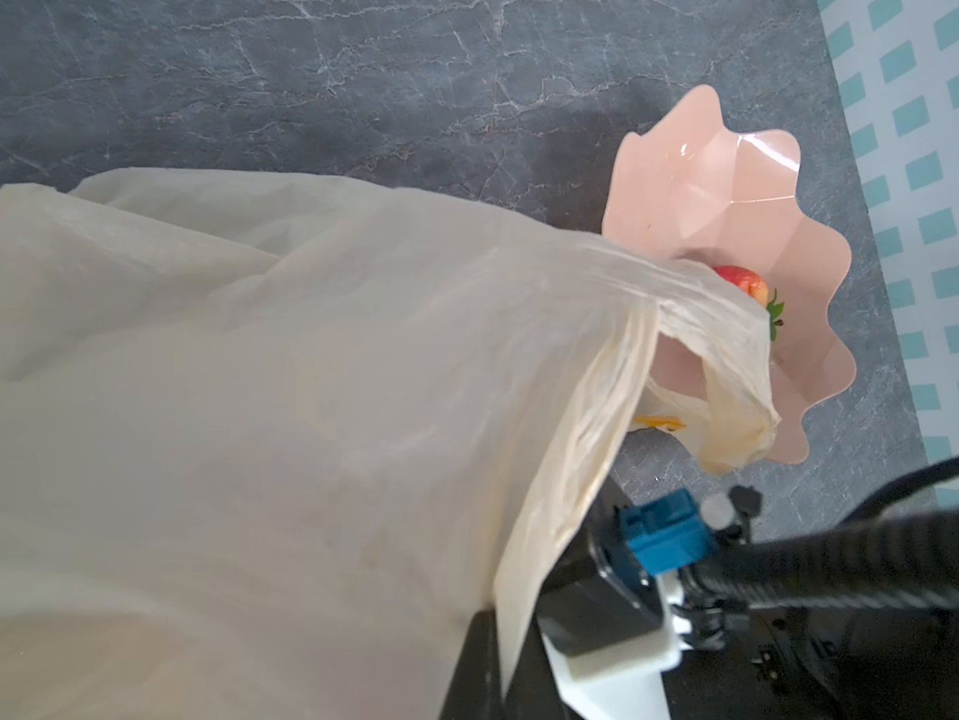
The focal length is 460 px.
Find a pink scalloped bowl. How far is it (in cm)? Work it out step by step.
Pixel: (700, 198)
Opposite edges: (654, 126), (846, 388)
Size in the image = √((846 − 654)² + (388 − 126)²) = 325 px
True size ≈ 24.6 cm
Depth = focal length × true size ÷ size in the image = 460 × 24.6 ÷ 325 = 34.8 cm
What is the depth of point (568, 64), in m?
0.367
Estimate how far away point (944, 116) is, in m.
0.506
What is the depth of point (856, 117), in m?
0.562
